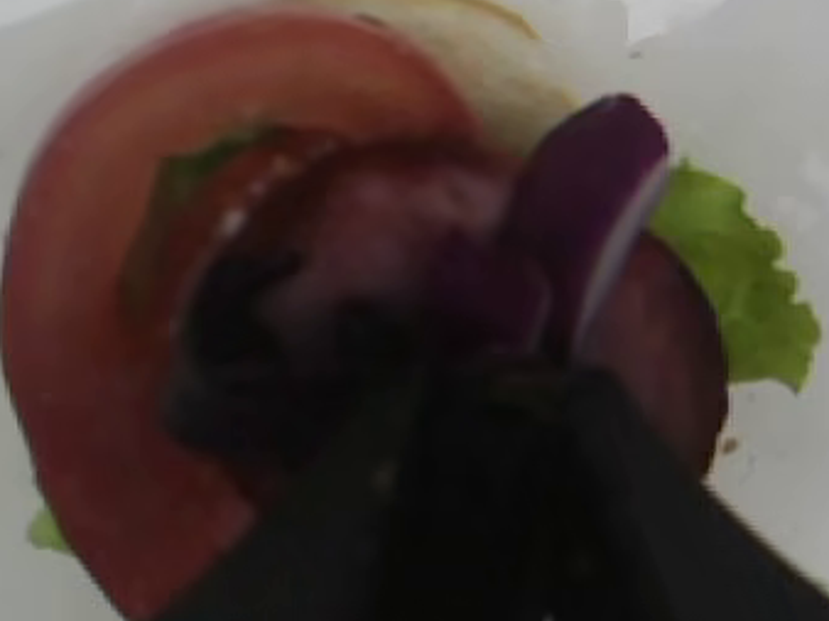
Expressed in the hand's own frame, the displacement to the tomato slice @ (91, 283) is 5 cm to the left, 1 cm up and 2 cm forward.
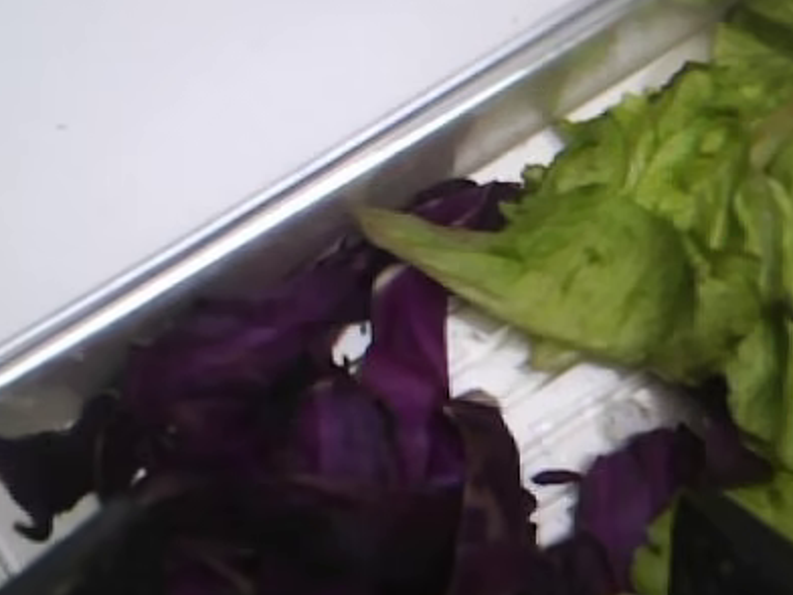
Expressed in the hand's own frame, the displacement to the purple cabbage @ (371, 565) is 1 cm to the left, 2 cm down and 3 cm forward.
